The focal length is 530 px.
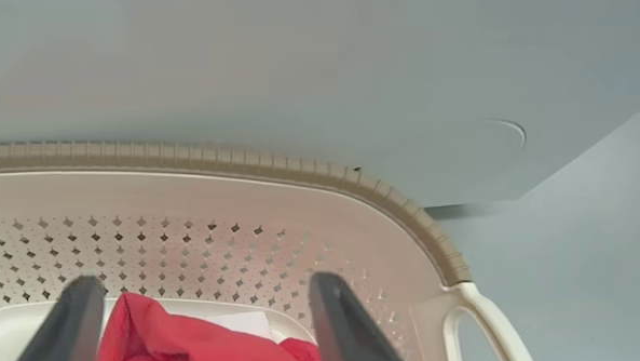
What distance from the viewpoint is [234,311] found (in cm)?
31.5

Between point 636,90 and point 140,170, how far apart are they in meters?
0.255

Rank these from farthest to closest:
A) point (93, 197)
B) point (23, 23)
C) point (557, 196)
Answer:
1. point (557, 196)
2. point (93, 197)
3. point (23, 23)

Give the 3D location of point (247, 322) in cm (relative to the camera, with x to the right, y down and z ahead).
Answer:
(-4.3, 8.7, 31.4)

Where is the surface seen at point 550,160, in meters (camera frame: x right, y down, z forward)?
(0.144, -0.011, 0.374)

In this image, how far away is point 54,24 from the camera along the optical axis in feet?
0.498

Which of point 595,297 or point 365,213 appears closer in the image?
point 365,213

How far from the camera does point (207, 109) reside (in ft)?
0.710

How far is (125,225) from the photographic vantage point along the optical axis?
0.812 feet

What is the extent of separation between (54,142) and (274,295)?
0.518 feet

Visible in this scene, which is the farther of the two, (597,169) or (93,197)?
(597,169)

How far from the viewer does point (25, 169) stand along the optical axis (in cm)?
20.0

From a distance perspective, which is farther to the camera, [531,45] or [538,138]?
[538,138]

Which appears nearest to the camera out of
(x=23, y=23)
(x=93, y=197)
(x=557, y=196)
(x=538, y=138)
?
(x=23, y=23)

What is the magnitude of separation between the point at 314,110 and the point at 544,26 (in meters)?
0.094

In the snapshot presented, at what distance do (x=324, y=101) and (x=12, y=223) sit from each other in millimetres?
155

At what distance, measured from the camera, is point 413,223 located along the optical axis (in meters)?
0.228

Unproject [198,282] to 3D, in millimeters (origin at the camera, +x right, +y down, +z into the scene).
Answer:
(-70, 61, 298)

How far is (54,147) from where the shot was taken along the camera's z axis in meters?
0.203

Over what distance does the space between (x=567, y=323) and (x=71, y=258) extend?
0.324 meters

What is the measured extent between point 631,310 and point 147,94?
37.3 cm

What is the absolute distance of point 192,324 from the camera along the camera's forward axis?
0.222m

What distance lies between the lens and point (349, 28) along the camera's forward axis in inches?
7.72
